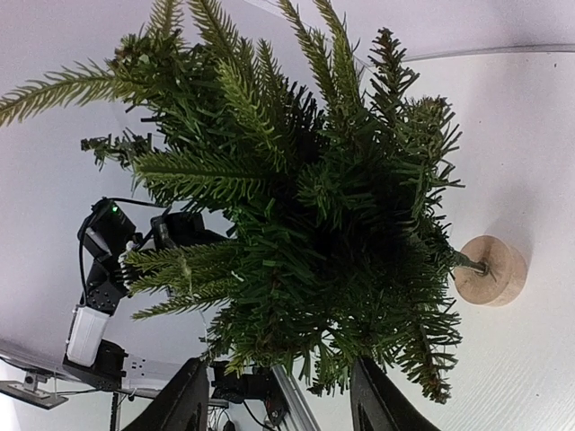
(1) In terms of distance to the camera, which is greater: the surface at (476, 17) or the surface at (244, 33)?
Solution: The surface at (244, 33).
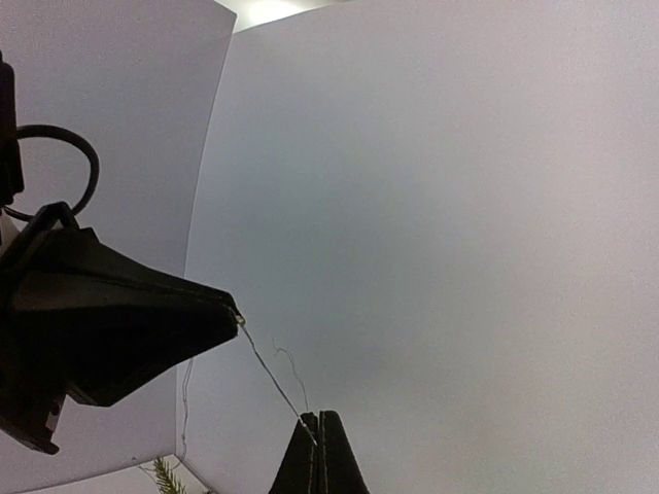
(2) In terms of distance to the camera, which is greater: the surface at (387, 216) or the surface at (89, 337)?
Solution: The surface at (387, 216).
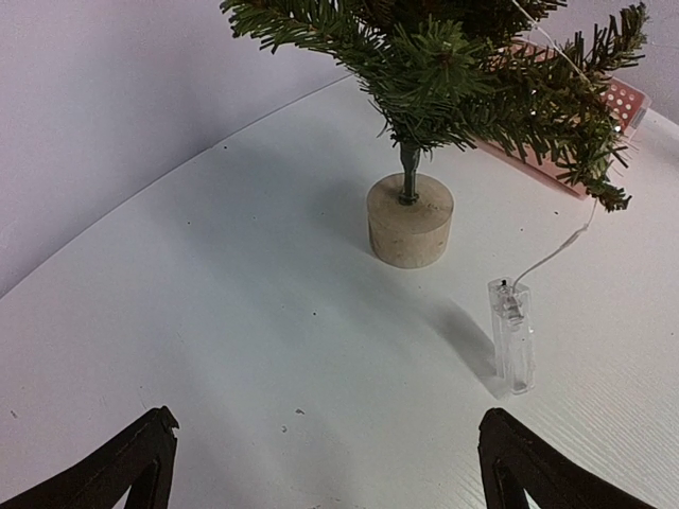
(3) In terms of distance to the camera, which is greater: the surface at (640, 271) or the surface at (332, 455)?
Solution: The surface at (640, 271).
